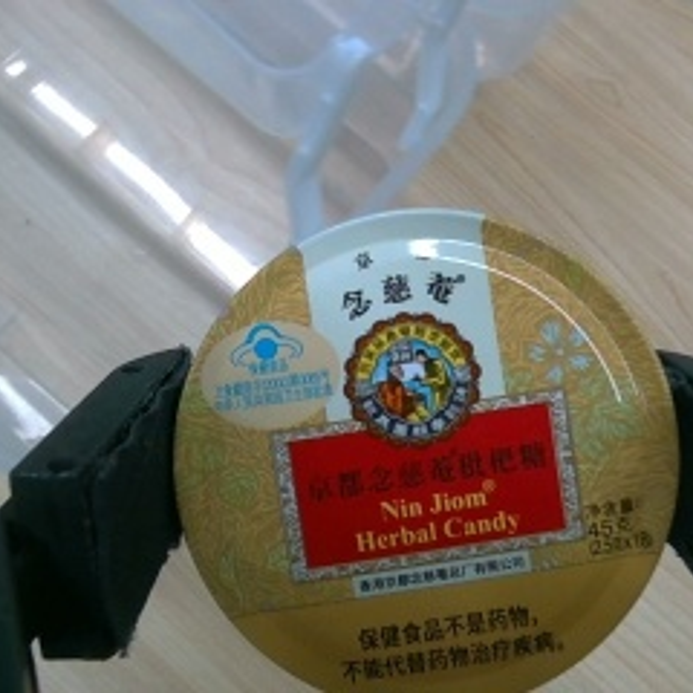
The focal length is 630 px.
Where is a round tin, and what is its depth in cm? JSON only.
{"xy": [425, 463], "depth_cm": 7.7}
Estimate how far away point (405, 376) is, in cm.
7.7
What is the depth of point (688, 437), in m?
0.081
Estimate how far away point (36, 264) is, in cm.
26.7
